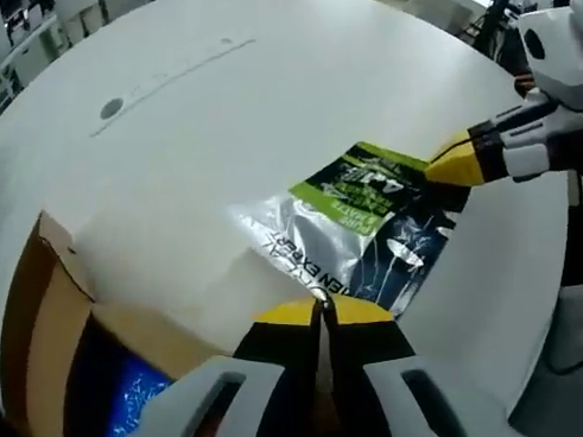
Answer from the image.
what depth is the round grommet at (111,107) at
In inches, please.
10.4 in.
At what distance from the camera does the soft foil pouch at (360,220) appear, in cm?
16.1 cm.
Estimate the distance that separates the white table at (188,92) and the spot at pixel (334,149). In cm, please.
19.9 cm.
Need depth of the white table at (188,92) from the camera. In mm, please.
270 mm.
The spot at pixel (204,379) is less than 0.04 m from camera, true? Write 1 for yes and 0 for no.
0
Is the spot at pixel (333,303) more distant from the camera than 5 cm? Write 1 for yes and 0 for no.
1
